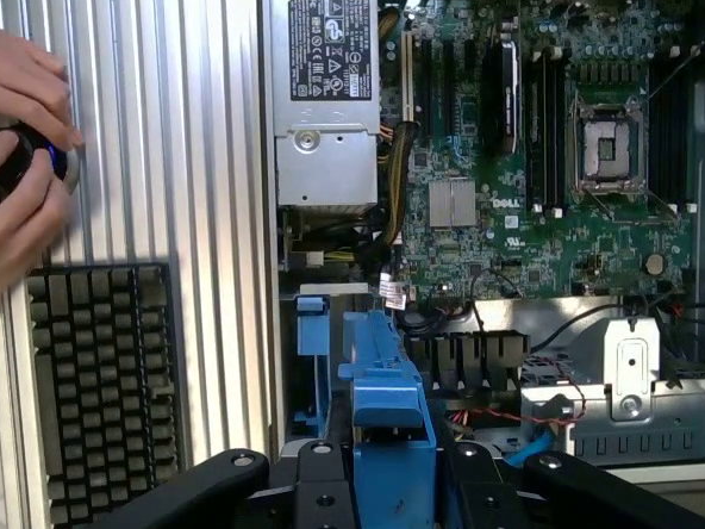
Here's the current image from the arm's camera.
Operator: Identify whichever of the point at (648, 198) and the point at (337, 132) lies farther from the camera.
Robot: the point at (648, 198)
Operator: How far into the scene is the point at (207, 435), counting from the camera?
Robot: 47.1 cm
Operator: depth of the point at (216, 293)
Robot: 46.6 cm
Operator: Estimate depth: the point at (116, 8).
Robot: 44.4 cm
Operator: Work out how far the point at (100, 22) is from the camera's viewpoint.
Robot: 44.3 cm
Operator: how far away is the point at (390, 248) from the camera in this shot
Robot: 40.2 cm
Operator: How far are the point at (207, 435) and the point at (116, 8) from each other?
Robot: 42.6 cm
Operator: What's the length of the vector from the point at (648, 198) to the point at (337, 132)?
Robot: 34.5 cm
